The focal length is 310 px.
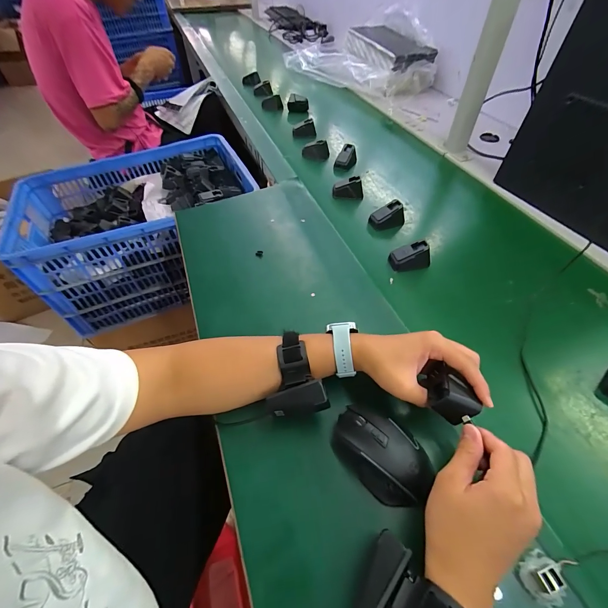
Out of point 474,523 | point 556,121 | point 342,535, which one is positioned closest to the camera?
point 474,523

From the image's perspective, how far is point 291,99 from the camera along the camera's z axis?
1.010 m

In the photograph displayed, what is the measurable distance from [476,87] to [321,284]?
63.3 cm

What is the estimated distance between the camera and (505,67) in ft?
2.407

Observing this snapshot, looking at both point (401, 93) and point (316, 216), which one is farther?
point (401, 93)

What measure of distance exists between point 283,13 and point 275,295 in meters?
2.140

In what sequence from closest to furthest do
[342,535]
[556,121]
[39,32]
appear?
1. [342,535]
2. [556,121]
3. [39,32]

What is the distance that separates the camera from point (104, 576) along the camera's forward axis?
281mm

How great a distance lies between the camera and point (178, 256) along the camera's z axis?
0.791 m

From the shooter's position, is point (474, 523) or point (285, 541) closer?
point (474, 523)

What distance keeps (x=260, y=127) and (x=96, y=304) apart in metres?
0.696

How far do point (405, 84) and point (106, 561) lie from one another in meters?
1.370

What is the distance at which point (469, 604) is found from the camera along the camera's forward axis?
8.99 inches

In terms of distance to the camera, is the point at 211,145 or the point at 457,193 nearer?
the point at 457,193

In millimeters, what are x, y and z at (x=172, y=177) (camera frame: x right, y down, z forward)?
(-377, -365, 883)

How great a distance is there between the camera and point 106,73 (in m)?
0.876

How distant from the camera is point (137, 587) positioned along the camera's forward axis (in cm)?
30.9

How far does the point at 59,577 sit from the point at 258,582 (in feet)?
0.552

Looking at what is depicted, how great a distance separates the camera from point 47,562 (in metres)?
0.239

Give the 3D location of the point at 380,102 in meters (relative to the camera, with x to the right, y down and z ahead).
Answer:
(0.256, -0.674, 1.024)

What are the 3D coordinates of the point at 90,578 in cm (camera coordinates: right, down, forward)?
(-18.6, 23.9, 26.7)

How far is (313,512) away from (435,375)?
0.200 m

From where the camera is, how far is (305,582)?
0.291 metres
